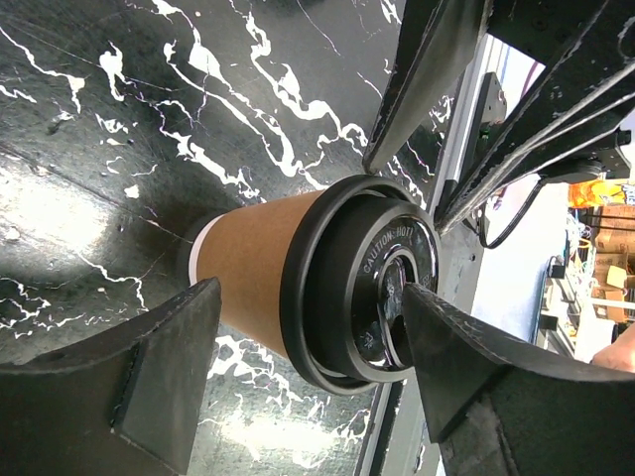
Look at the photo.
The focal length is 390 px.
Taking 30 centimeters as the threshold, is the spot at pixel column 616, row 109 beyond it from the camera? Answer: No
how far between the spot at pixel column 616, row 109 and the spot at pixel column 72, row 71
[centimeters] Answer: Approximately 21.1 centimeters
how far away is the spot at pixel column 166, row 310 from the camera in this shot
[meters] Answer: Approximately 0.107 meters
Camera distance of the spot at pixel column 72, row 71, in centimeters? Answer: Approximately 15.9 centimeters
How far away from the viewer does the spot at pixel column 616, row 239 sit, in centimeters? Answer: Approximately 328.1 centimeters
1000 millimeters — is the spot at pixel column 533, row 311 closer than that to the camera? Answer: Yes
